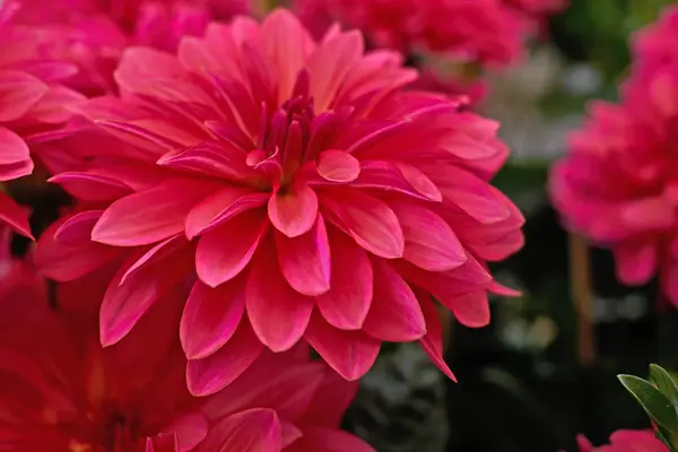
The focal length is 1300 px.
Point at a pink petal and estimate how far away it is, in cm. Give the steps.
Position in the image: (149, 214)
Edge pixels: (92, 238), (213, 187)
Size in pixels = √((213 - 92)² + (238 - 187)²) = 131 px
Actual size ≈ 3.2 cm
Distance from the camera = focal length × actual size / size in pixels = 1300 × 3.2 / 131 = 31.8 cm
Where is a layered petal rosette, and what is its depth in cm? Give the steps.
Position in the image: (286, 200)
Edge pixels: (55, 176), (520, 224)
Size in pixels = √((520 - 55)² + (224 - 176)²) = 467 px
Actual size ≈ 11.6 cm
Distance from the camera = focal length × actual size / size in pixels = 1300 × 11.6 / 467 = 32.3 cm
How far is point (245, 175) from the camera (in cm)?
33.3
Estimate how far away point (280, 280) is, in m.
0.312
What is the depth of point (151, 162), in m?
0.330
